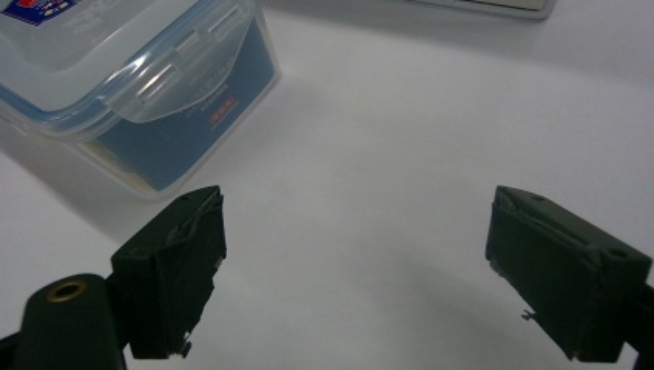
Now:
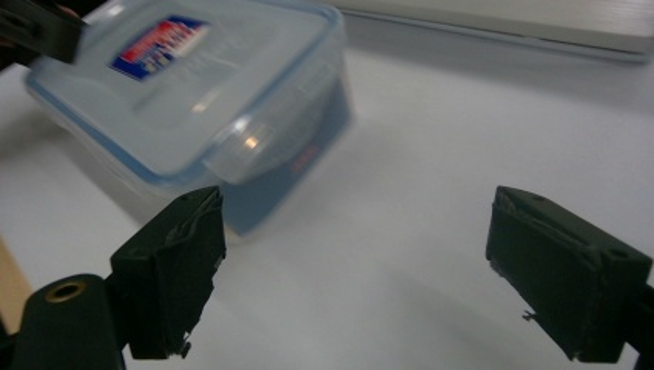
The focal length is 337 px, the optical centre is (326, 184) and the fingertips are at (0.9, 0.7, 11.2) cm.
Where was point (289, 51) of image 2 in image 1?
out of view
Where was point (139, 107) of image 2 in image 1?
[32, 48]
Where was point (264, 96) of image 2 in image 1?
[165, 33]
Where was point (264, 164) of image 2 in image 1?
[172, 105]
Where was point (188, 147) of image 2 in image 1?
[83, 85]
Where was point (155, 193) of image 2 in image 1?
[45, 132]
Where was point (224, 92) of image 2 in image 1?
[123, 31]
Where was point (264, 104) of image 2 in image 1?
[164, 40]
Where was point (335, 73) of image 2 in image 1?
[249, 17]
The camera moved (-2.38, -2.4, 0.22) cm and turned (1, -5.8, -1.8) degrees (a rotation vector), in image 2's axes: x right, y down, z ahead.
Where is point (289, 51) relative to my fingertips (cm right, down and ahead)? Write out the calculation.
In image 1: out of view, so can't triangulate
Depth by eye ≈ 15.2 cm
Right of the camera = (x - centre x) * depth / focal length = (289 - 326) * 15.2 / 337 = -1.7 cm
Down from the camera = (y - centre y) * depth / focal length = (51 - 184) * 15.2 / 337 = -6.0 cm
From the fingertips = (right, down, depth) - fingertips = (-1.7, -6.0, 15.2) - (0.9, 0.7, 11.2) = (-2.6, -6.7, 4.0) cm
Would closing now pinch that exact spot? no
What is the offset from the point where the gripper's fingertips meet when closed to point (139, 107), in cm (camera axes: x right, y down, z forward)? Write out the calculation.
In image 1: (32, 48)
Lens distortion: small
Without the rotation = (32, 48) rotated by (-1, 5.8, 1.8) degrees = (93, 57)
Shift in y = 57 - 107 = -50 px
Pixels from centre = 57 - 184 = -127 px
Depth = (focal length * move down - pixels from centre * move ahead) / shift = (337 * (-2.4) - (-127) * 0.22) / (-50) = (-808.8 - (-27.94)) / (-50) = -780.86 / (-50) = 15.6 cm
Right of the camera = (x - centre x) * depth / focal length = (139 - 326) * 15.6 / 337 = -8.7 cm
Down from the camera = (y - centre y) * depth / focal length = (107 - 184) * 15.6 / 337 = -3.6 cm
From the fingertips = (right, down, depth) - fingertips = (-8.7, -3.6, 15.6) - (0.9, 0.7, 11.2) = (-9.6, -4.3, 4.4) cm
Would closing now pinch that exact spot? no
